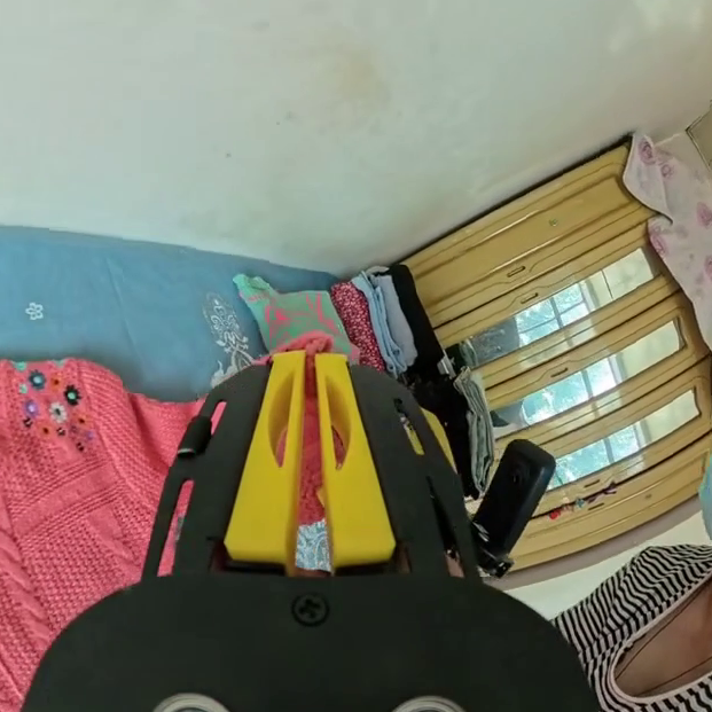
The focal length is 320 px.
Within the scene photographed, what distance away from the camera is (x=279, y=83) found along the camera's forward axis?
35.3 centimetres

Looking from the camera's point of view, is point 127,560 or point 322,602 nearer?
point 322,602

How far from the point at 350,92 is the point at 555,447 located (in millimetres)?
1669

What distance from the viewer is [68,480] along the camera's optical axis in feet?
0.746

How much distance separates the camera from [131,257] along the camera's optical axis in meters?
0.443

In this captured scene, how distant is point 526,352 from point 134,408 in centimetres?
148.6

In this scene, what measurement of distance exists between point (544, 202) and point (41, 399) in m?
1.735

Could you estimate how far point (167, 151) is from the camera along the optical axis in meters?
0.364

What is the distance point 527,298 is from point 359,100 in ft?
3.756

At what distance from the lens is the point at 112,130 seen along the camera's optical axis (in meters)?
0.272

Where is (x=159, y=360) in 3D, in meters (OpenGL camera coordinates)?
(-0.302, -0.006, -0.437)

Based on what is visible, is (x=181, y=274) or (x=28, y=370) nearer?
(x=28, y=370)

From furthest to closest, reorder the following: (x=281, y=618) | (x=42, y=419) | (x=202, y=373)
(x=202, y=373) > (x=42, y=419) > (x=281, y=618)

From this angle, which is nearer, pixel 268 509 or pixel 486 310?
pixel 268 509

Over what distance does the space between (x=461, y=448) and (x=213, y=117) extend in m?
1.022

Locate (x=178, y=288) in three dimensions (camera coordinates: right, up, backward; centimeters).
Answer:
(-32.3, 12.8, -52.4)

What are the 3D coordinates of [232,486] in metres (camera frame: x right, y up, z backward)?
(-0.029, -0.032, -0.069)

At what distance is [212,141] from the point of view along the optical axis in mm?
396

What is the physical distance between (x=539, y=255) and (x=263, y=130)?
1.280 meters

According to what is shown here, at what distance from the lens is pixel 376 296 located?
1.045m

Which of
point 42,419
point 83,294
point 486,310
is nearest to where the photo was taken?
point 42,419

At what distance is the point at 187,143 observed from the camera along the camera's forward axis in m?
0.372

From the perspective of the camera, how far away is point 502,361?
141.9 cm
